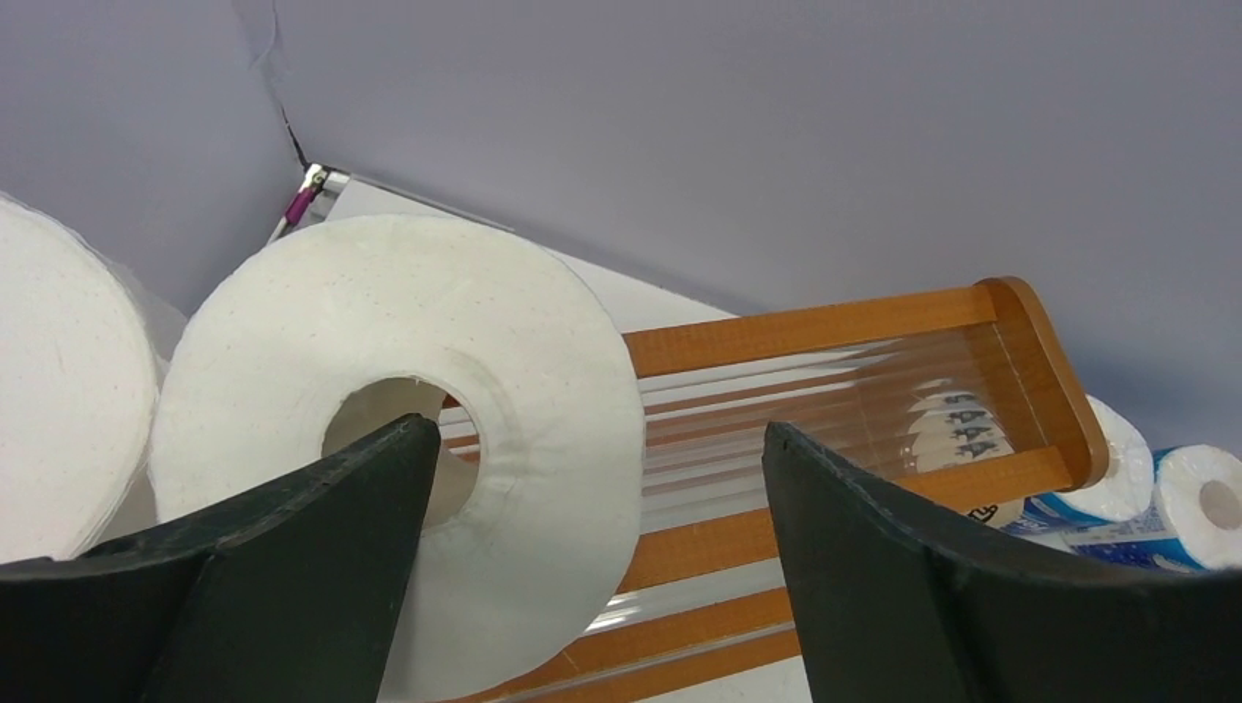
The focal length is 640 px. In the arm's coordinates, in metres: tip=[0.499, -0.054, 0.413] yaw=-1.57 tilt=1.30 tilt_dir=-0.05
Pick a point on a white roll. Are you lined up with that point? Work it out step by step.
White roll: at (390, 296)
Spot straight below the gripper: (595, 431)
Gap right in the picture ≈ -0.047 m
Gap up in the picture ≈ 0.021 m
Picture right, in the arm's axes = (cos(yaw), sin(yaw)) = (cos(-1.57), sin(-1.57)) = (0.001, -1.000)
Picture up, in the arm's axes = (-sin(yaw), cos(yaw)) = (1.000, 0.001)
Move = gap right × picture right + gap up × picture up = -0.047 × (0.001, -1.000) + 0.021 × (1.000, 0.001) = (0.021, 0.047) m
Target = tip + move = (0.499, -0.054) + (0.021, 0.047) = (0.520, -0.007) m
Distance to move = √(0.021² + 0.047²) = 0.051 m
Lined up (within 0.02 m)? 0.051 ≥ 0.02, so no
